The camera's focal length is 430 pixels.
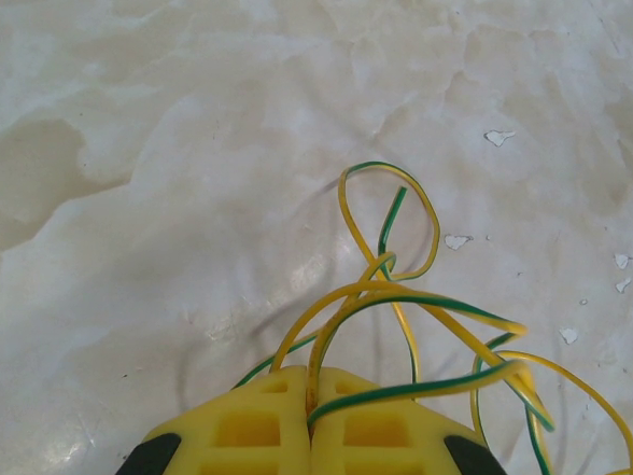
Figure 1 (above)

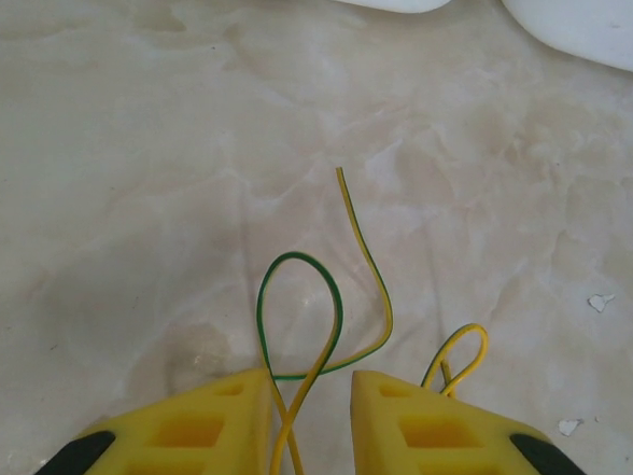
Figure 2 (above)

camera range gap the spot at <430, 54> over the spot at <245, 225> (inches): 2.1
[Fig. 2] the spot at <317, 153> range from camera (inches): 5.3
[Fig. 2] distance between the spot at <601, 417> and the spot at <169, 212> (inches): 6.3
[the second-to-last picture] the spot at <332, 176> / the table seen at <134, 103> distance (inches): 2.4
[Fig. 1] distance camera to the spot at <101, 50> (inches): 4.7
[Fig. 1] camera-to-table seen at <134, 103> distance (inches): 4.6
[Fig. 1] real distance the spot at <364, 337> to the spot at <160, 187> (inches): 2.8
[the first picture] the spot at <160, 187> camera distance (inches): 4.5
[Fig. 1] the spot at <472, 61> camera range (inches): 6.9
